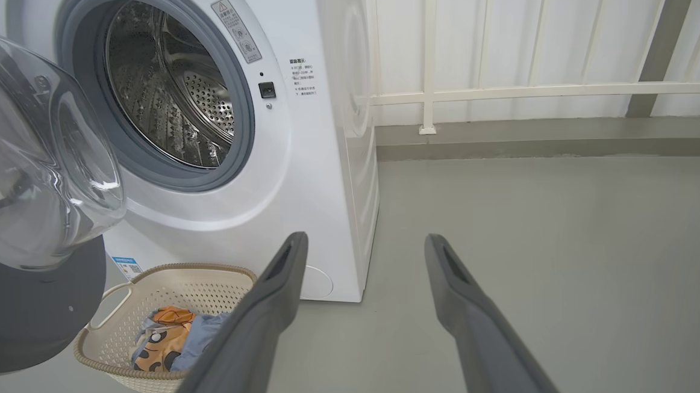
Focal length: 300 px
> Figure out whether the surface at (537, 345) or the surface at (653, 99) is nearer the camera.
The surface at (537, 345)
> Which of these is closer to the viewer: the surface at (564, 283) or the surface at (499, 182)?
The surface at (564, 283)
> Work out how far the surface at (537, 345) is from the surface at (564, 283). A rough figure will do. Spell it out.
Seven inches
> Which object, the surface at (190, 73) or the surface at (273, 173), has more distance to the camera?
The surface at (190, 73)
> How far is the surface at (496, 273) from me, looking through this camera? A rough figure will do. Spell it out.
Twenty-seven inches
> The surface at (653, 99) from the surface at (499, 182), distance? A rough figure will do. Spell it out.
Thirty-two inches
> what's the real distance the surface at (190, 73) to the surface at (273, 173)
A rough figure will do. Spell it out.
Fifteen inches
